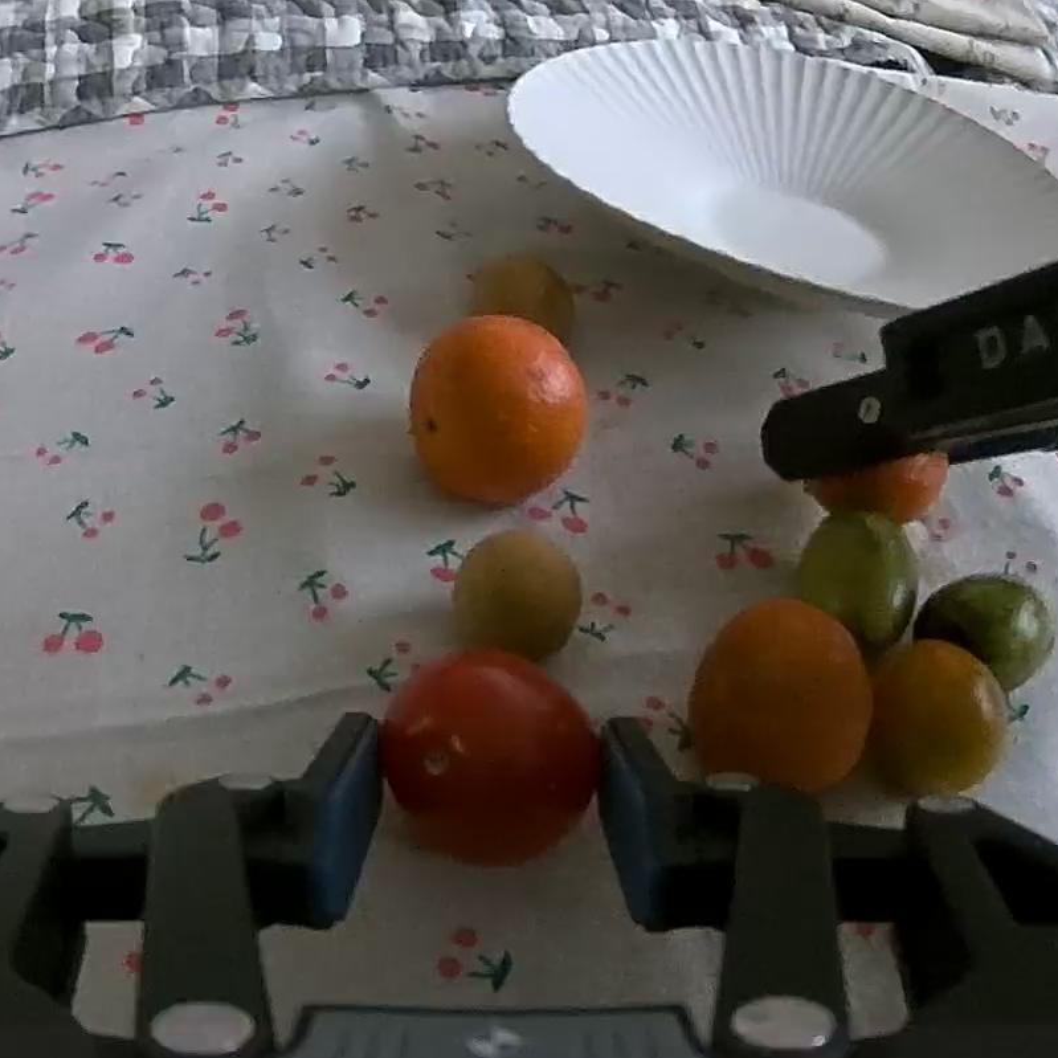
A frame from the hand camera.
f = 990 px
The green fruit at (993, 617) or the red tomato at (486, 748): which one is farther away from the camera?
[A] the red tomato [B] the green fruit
B
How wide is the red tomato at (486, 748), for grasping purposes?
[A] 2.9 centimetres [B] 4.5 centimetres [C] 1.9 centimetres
A
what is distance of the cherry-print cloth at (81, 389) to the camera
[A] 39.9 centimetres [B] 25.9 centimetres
B
